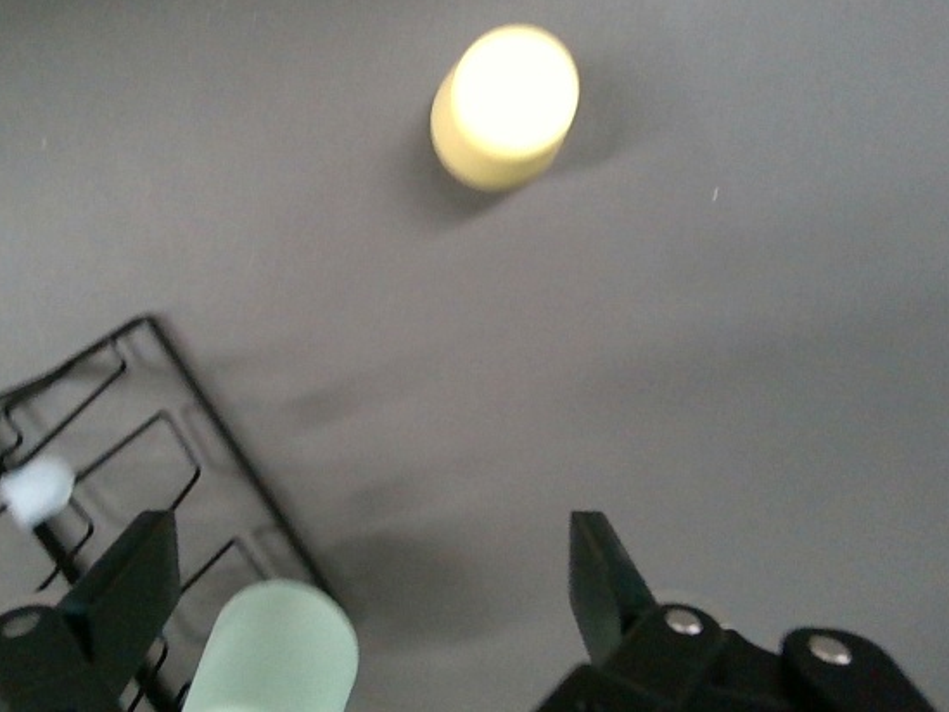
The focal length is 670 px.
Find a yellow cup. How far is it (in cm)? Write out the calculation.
Position in the image: (505, 106)
Endpoints: (452, 71), (561, 144)
Size in the image = √((561 − 452)² + (144 − 71)²) = 131 px
Physical size ≈ 5.9 cm
Distance = focal length × physical size / size in the image = 670 × 5.9 / 131 = 30.2 cm
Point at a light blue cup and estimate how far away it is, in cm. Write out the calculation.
Position in the image: (282, 643)
Endpoints: (206, 645), (356, 645)
Size in the image = 356 − 206 = 150 px
Physical size ≈ 7.3 cm
Distance = focal length × physical size / size in the image = 670 × 7.3 / 150 = 32.6 cm
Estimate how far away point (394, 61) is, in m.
0.38
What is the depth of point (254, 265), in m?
0.39
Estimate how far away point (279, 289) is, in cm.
38.8
